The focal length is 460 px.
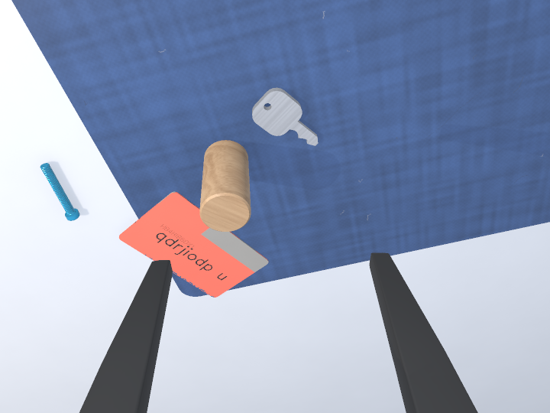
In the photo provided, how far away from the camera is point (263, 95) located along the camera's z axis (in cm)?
23.3

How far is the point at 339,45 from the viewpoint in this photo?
8.66 inches

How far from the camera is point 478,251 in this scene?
0.32m

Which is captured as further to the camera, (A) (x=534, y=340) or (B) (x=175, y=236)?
(A) (x=534, y=340)

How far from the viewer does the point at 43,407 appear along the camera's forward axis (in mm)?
414

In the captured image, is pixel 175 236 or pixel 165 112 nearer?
pixel 165 112

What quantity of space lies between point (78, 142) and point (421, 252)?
0.23 metres

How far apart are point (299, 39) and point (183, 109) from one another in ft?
0.23

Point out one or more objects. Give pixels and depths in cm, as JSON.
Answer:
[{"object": "cylinder", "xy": [225, 186], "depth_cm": 21.6}, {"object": "bolt", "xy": [59, 193], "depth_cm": 25.7}, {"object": "card", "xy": [192, 246], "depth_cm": 29.7}, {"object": "key", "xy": [281, 115], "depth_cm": 23.8}]

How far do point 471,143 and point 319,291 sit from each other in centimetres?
14.8

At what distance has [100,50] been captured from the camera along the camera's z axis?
213mm

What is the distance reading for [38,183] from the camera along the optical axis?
259 millimetres

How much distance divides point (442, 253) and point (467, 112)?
4.42 inches

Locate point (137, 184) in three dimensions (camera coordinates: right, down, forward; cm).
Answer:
(-8.0, -1.3, 26.4)

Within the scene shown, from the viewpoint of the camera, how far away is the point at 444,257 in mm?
324

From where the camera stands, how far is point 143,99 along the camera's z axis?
231 mm

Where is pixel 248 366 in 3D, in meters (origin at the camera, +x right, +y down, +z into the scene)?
(-0.023, 0.139, 0.396)

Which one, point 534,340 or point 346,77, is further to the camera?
point 534,340
